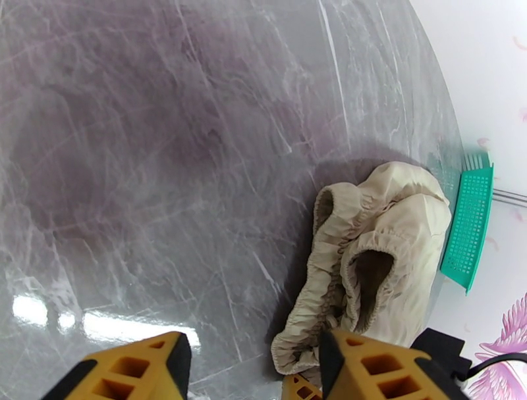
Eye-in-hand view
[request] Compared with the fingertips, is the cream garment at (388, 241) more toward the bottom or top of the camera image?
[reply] Top.
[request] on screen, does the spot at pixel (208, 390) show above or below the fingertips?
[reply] Below.
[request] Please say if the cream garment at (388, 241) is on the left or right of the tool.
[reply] Right.
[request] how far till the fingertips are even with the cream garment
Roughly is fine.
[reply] Approx. 73 mm.
